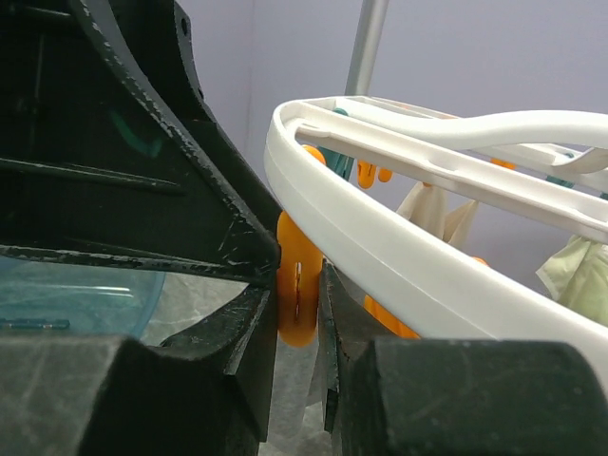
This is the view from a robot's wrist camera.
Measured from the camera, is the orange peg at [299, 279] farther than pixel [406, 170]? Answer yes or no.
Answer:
no
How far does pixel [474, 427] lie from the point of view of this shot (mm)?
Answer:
about 29mm
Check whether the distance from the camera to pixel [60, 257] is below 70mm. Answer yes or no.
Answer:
no
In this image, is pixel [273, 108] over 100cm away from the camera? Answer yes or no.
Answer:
no
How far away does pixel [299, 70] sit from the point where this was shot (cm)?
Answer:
about 70.7cm
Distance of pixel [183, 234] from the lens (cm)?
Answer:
about 11.1cm
